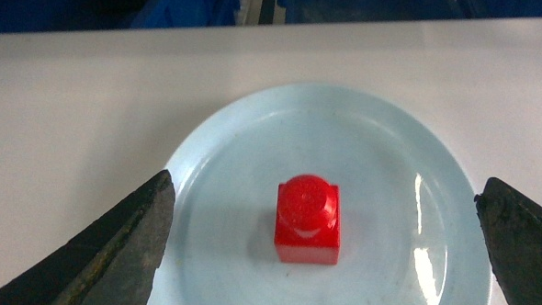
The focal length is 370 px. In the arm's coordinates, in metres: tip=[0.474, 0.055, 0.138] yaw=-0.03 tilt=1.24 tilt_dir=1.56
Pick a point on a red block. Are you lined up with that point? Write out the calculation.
Red block: pixel (308, 204)
Going straight down, the gripper lands at: (322, 294)
Gap right in the picture ≈ -0.006 m
Gap up in the picture ≈ 0.022 m
Picture right, in the arm's axes = (cos(yaw), sin(yaw)) = (cos(-0.03), sin(-0.03)) = (1.000, -0.030)
Picture up, in the arm's axes = (-sin(yaw), cos(yaw)) = (0.030, 1.000)
Move = gap right × picture right + gap up × picture up = -0.006 × (1.000, -0.030) + 0.022 × (0.030, 1.000) = (-0.005, 0.022) m
New position = tip + move = (0.474, 0.055) + (-0.005, 0.022) = (0.469, 0.077) m
Distance to move = √((-0.005)² + 0.022²) = 0.023 m
Lined up (within 0.02 m)? 0.023 ≥ 0.02, so no
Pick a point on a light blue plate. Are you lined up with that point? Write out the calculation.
Light blue plate: pixel (413, 254)
Going straight down, the gripper lands at: (322, 294)
Gap right in the picture ≈ 0.050 m
Gap up in the picture ≈ 0.019 m
Picture right, in the arm's axes = (cos(yaw), sin(yaw)) = (cos(-0.03), sin(-0.03)) = (1.000, -0.030)
Picture up, in the arm's axes = (-sin(yaw), cos(yaw)) = (0.030, 1.000)
Move = gap right × picture right + gap up × picture up = 0.050 × (1.000, -0.030) + 0.019 × (0.030, 1.000) = (0.051, 0.017) m
New position = tip + move = (0.474, 0.055) + (0.051, 0.017) = (0.525, 0.072) m
Distance to move = √(0.051² + 0.017²) = 0.054 m
Lined up (within 0.02 m)? 0.054 ≥ 0.02, so no
